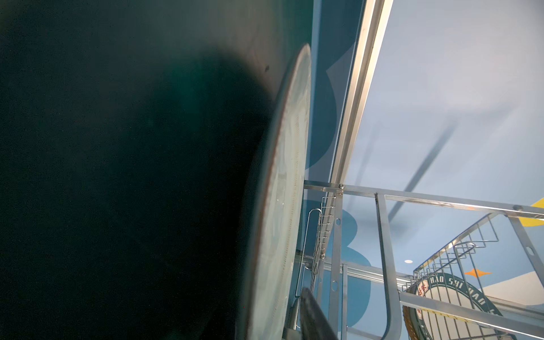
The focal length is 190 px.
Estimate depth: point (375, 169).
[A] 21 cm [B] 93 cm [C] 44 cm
[C]
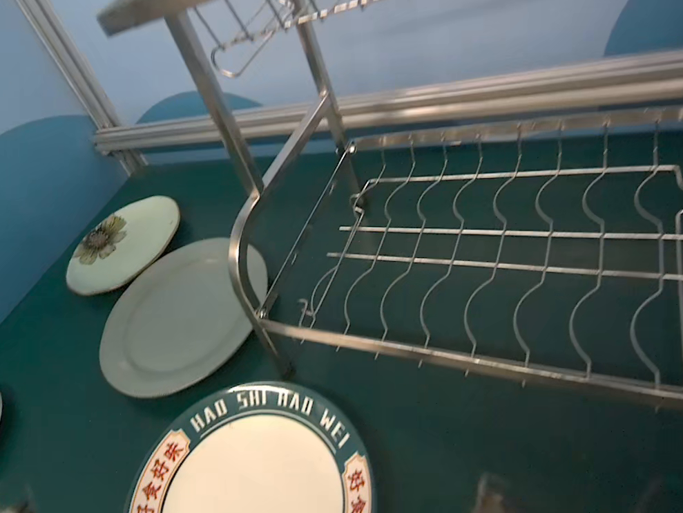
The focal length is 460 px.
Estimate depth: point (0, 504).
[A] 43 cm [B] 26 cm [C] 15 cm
[A]
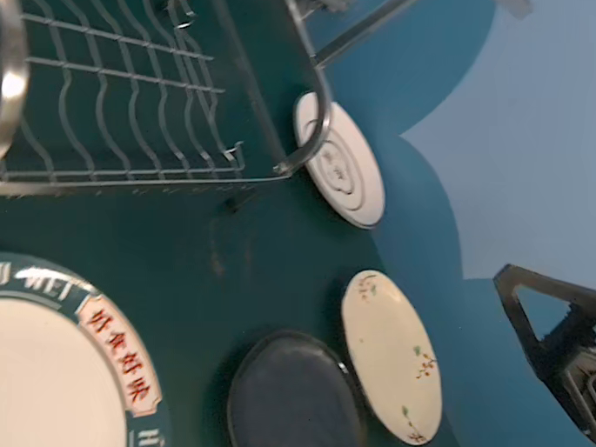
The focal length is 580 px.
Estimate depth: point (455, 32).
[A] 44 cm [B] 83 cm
[B]
